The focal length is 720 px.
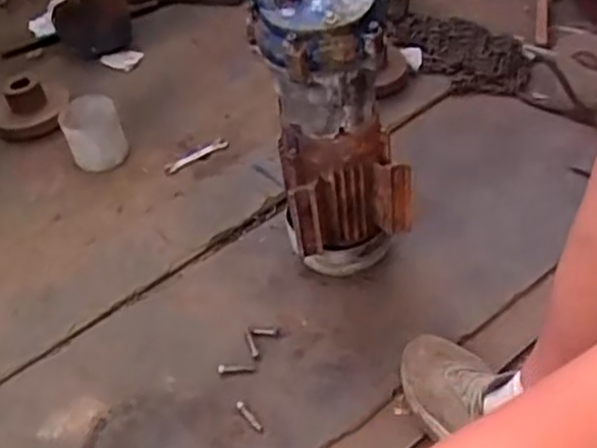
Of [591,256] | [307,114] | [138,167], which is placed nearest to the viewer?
[591,256]

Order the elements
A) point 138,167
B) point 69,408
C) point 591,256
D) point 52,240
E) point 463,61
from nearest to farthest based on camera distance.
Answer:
point 591,256
point 69,408
point 52,240
point 138,167
point 463,61

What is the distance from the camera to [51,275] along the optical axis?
50.37 inches

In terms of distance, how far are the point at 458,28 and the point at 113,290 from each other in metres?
1.104

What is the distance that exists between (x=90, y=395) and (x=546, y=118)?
1039 millimetres

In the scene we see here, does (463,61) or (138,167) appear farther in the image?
(463,61)

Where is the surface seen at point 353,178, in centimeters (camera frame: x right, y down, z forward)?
(8.0, -6.8, 105.3)

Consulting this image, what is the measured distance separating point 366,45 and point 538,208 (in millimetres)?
615

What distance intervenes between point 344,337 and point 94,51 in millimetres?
1157

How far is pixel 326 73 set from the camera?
0.912 meters

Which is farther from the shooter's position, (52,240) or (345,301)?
(52,240)

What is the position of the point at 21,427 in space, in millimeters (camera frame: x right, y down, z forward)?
(-412, 302, 1088)

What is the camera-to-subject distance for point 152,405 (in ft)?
3.535

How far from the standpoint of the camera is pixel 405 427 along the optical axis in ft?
3.309

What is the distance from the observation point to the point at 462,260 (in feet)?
3.861

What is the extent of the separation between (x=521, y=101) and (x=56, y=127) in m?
0.991

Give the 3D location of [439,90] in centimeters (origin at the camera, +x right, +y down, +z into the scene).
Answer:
(32.0, -30.3, 161.1)

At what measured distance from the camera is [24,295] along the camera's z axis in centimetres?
125.6

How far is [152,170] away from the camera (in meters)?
1.495

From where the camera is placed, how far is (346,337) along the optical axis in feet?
3.784

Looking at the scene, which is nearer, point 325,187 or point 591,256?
point 591,256

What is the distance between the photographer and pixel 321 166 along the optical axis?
1029 millimetres

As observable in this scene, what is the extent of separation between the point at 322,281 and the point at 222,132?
1.748 feet
